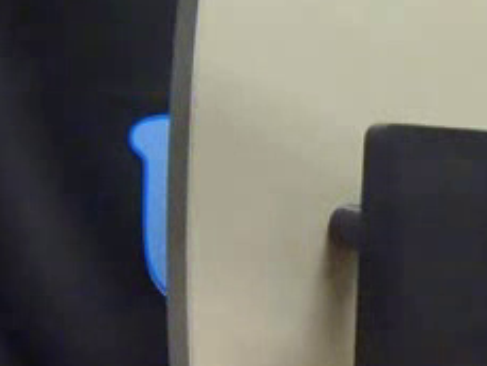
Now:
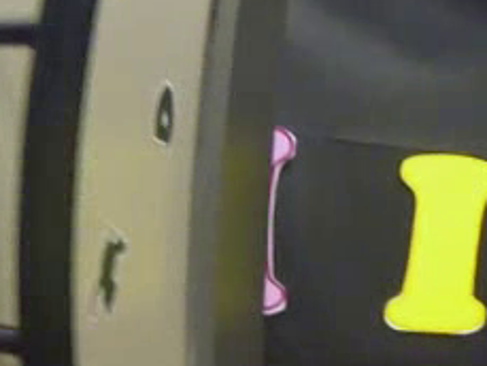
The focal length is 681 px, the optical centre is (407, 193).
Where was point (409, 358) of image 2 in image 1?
out of view
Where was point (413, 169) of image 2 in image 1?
out of view
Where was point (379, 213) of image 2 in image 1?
out of view
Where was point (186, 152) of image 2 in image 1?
out of view
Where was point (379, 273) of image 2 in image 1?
out of view
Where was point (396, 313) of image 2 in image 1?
out of view
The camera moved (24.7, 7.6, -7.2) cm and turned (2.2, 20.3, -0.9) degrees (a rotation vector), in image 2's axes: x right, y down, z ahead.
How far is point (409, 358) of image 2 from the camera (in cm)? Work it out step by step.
In image 1: out of view, so can't triangulate
Depth ~ 102.8 cm
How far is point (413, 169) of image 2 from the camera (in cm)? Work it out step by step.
In image 1: out of view, so can't triangulate
Depth ~ 101.4 cm
